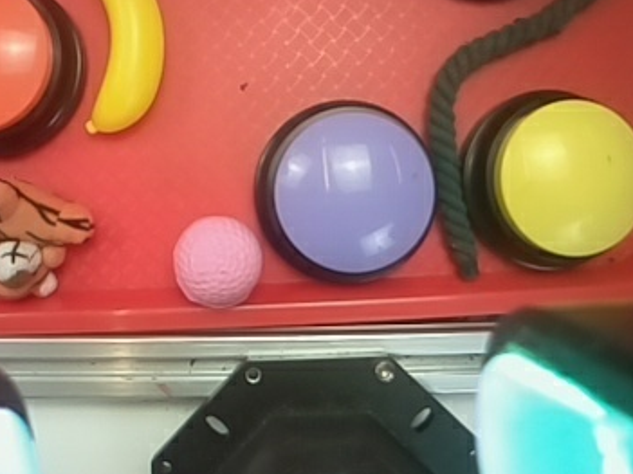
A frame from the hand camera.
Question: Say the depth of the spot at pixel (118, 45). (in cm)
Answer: Roughly 27.2cm.

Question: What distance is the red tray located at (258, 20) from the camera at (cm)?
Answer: Around 29.5cm.

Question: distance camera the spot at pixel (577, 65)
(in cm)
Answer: 31.2cm, roughly.

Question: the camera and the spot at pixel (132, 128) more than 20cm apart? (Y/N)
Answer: Y

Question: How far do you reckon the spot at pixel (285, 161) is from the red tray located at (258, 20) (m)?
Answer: Close to 0.084m.

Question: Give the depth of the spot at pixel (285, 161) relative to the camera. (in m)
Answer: The depth is 0.263m.

